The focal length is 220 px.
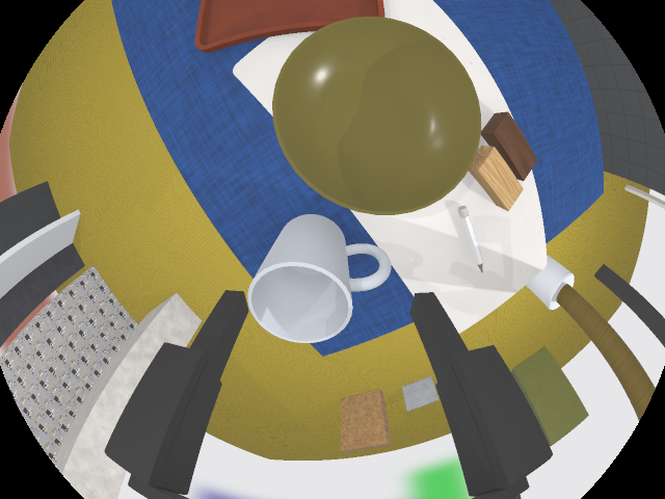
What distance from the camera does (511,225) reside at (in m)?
0.227

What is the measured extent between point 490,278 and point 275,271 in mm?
296

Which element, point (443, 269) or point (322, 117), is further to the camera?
point (443, 269)

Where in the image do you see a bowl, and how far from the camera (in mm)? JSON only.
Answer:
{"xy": [376, 115], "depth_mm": 179}

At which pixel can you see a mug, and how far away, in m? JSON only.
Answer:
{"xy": [309, 291], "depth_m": 0.226}

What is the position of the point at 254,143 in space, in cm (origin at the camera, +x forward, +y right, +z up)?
(19.5, -8.0, 10.7)

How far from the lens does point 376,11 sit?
0.411ft

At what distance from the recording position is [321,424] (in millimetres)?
1932

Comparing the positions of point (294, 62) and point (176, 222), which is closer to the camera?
point (294, 62)

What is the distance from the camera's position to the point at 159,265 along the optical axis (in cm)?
103.8

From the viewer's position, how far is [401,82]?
16.2 centimetres

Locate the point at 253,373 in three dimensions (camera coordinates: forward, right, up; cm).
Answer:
(145.3, -62.5, -97.6)

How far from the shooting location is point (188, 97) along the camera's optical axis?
166 millimetres

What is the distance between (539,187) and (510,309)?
149.1 centimetres

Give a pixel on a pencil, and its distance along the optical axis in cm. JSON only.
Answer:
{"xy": [471, 236], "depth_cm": 22.5}

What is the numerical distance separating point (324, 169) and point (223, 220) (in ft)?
0.436

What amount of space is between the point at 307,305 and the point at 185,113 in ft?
0.827

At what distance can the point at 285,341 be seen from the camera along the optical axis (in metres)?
1.257

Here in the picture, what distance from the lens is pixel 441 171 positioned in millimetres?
177

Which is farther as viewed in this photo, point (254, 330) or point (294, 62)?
point (254, 330)

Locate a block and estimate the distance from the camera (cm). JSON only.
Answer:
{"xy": [496, 177], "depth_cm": 17.7}
